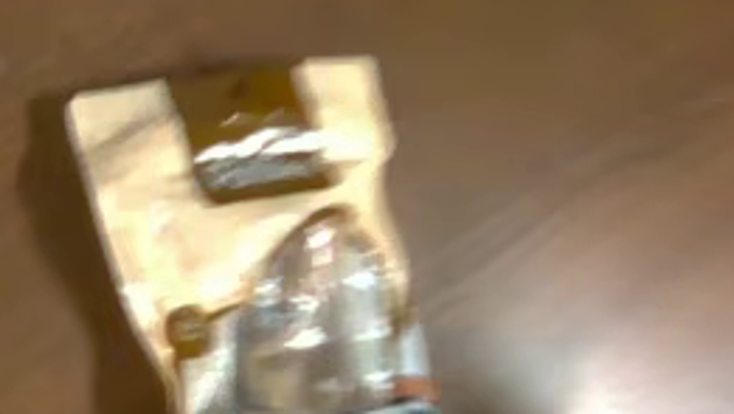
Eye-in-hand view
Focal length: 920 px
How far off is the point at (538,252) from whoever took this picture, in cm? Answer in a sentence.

The point at (538,252) appears at a camera distance of 50.4 centimetres.

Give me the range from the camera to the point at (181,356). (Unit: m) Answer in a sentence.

From where the picture was taken, the point at (181,356) is about 0.372 metres away.

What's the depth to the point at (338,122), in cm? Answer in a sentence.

From the lens, the point at (338,122) is about 44.0 centimetres away.

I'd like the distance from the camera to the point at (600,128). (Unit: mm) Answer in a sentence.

The distance from the camera to the point at (600,128) is 536 millimetres.

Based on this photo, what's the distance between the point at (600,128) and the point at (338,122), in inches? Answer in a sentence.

Measured point to point, the point at (600,128) and the point at (338,122) are 6.7 inches apart.

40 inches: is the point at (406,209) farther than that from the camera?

no

